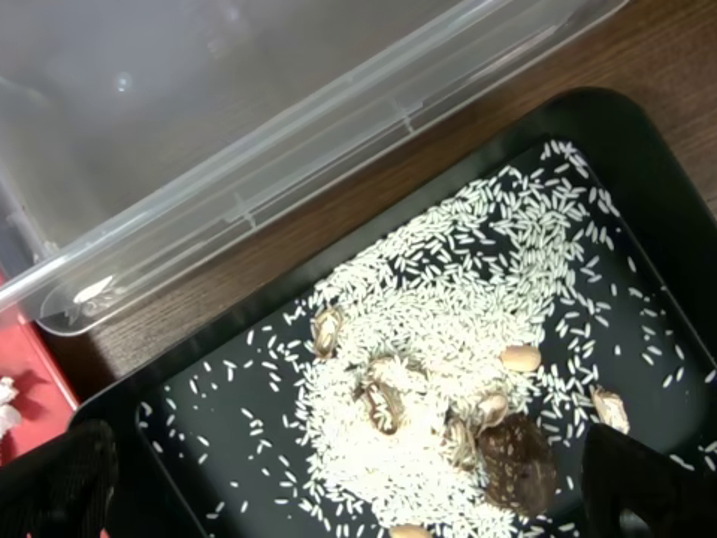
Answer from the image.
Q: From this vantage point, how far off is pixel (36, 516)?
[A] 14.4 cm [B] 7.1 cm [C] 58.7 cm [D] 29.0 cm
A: B
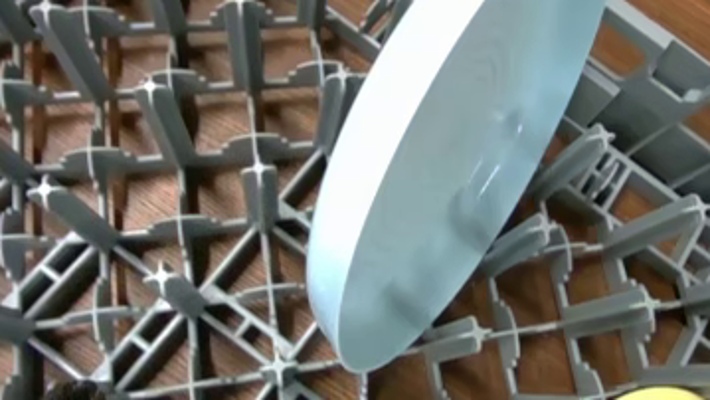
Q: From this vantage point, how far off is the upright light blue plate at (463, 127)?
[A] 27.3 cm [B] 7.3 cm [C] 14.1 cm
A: A
